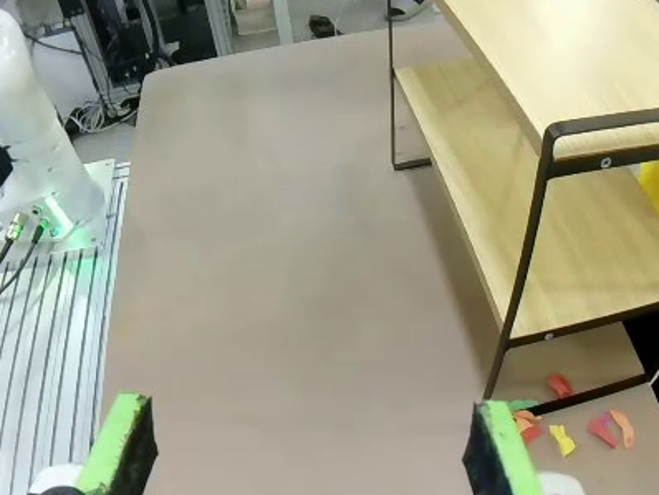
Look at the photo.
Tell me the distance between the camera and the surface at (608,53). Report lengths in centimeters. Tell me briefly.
Close to 35.4 cm.
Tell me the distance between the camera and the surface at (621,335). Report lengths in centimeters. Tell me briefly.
Close to 57.0 cm.
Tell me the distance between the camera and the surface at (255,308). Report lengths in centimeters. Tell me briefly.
Close to 71.4 cm.
